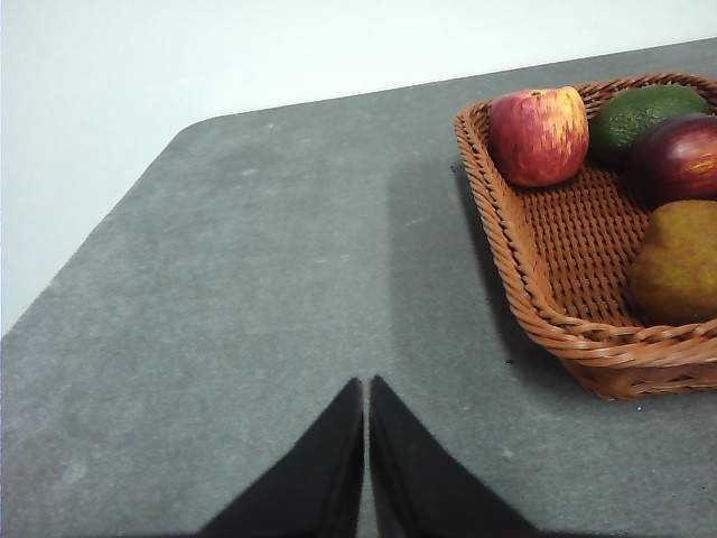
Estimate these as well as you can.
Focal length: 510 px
Tell me the distance from the camera to the apple @ x=538, y=135. I need it in cm. Digits only. Answer: 35.3
Pick the farther one: the wicker basket @ x=527, y=275 or the dark red fruit @ x=680, y=157. Answer: dark red fruit
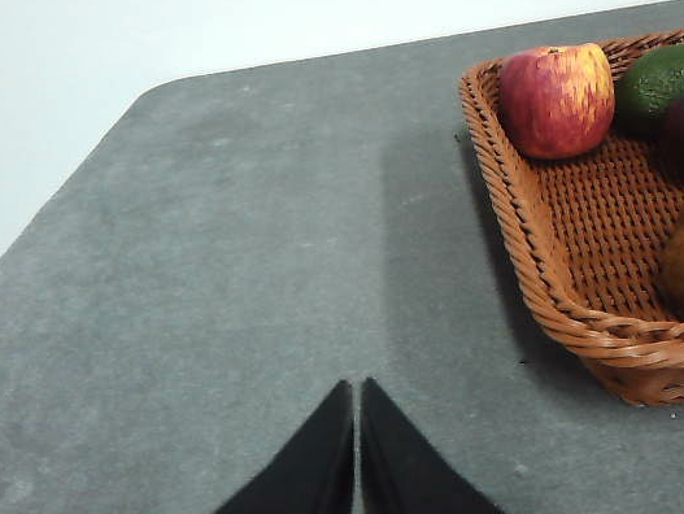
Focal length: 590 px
Tell me the distance from the camera to the green fruit @ x=675, y=77. I need it in cm. Digits only. Answer: 35.5
Pick the farther one: the point at x=479, y=209 or the point at x=597, y=439. Answer: point at x=479, y=209
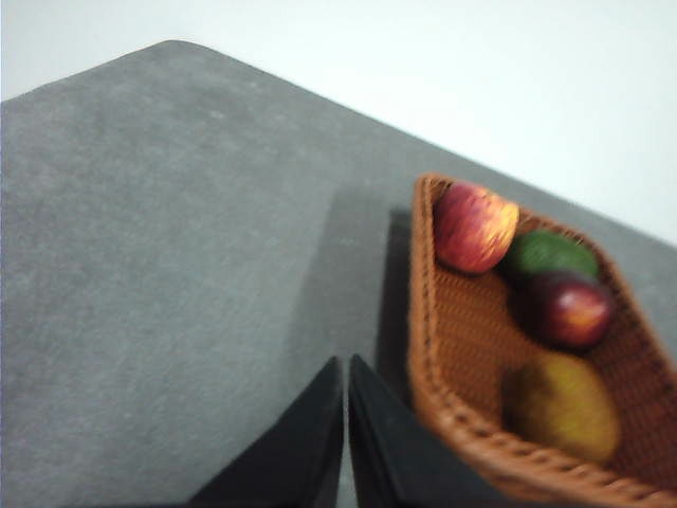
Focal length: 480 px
Tell me the distance from the camera to the point at x=457, y=297. I need it in cm. Digits only. Answer: 39.1
Pick the farther one: the yellow-brown fruit @ x=563, y=406 or the point at x=535, y=90. Answer: point at x=535, y=90
